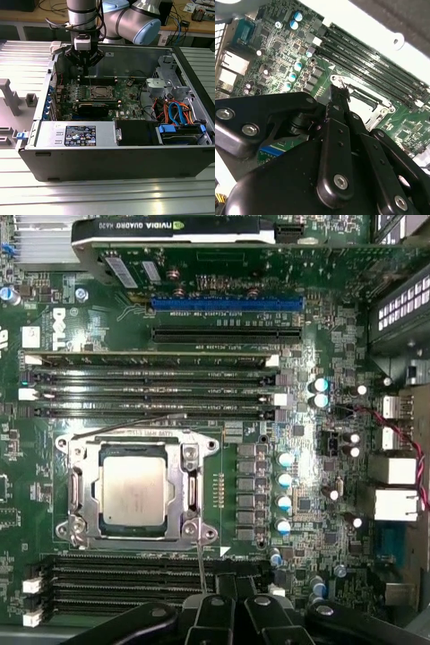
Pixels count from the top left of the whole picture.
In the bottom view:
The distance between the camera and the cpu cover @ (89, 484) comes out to 215 mm.
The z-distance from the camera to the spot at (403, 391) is 208 mm.
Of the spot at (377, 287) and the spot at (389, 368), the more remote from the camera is the spot at (389, 368).
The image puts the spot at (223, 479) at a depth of 220 mm.
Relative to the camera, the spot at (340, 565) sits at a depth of 220 mm.
